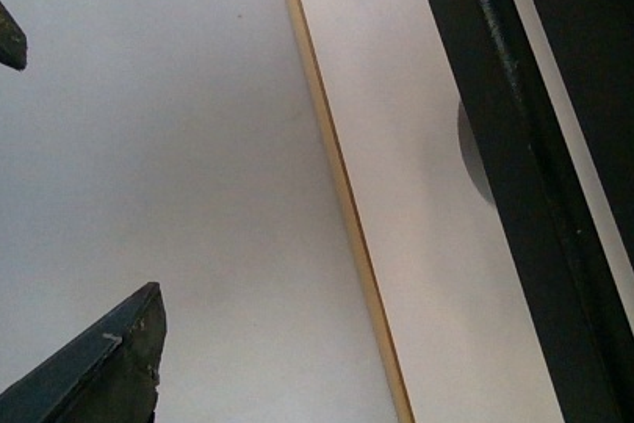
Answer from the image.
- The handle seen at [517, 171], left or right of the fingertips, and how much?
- Right: 0.015 meters.
